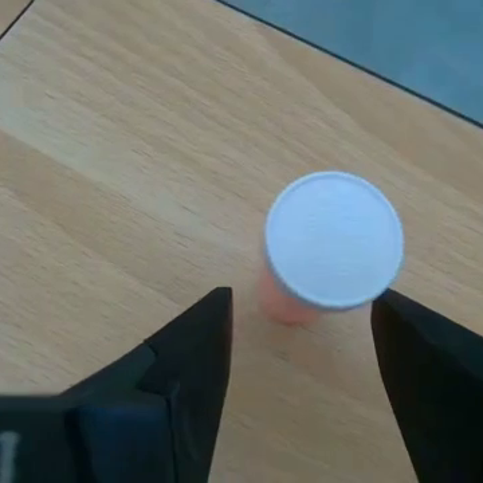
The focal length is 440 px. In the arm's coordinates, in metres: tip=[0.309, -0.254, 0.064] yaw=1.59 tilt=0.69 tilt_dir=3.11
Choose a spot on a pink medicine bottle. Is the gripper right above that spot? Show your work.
Pink medicine bottle: at (332, 244)
Where the gripper would land: (307, 314)
Error right in the picture ≈ 0.000 m
Error up in the picture ≈ 0.007 m
Picture right, in the arm's axes = (cos(yaw), sin(yaw)) = (cos(1.59), sin(1.59)) = (-0.019, 1.000)
Picture up, in the arm's axes = (-sin(yaw), cos(yaw)) = (-1.000, -0.019)
Move = error right * picture right + error up * picture up = 0.000 * (-0.019, 1.000) + 0.007 * (-1.000, -0.019) = (-0.007, 0.000) m
Goal = tip + move = (0.309, -0.254) + (-0.007, 0.000) = (0.302, -0.254) m
Length of the move = sqrt((-0.007)^2 + 0.000^2) = 0.007 m
Lined up (within 0.02 m)? 0.007 < 0.02, so yes
